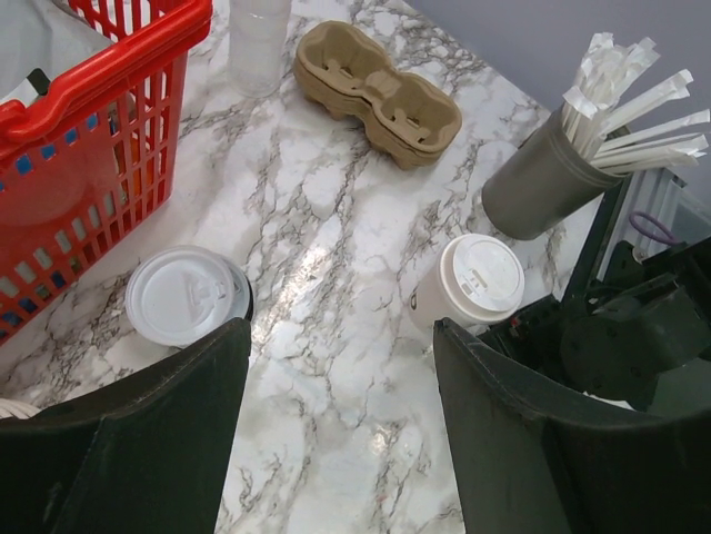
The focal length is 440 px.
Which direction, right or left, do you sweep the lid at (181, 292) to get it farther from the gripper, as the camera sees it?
Left.
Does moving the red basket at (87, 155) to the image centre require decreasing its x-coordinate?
No.
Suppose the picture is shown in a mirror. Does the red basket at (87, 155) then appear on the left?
No.
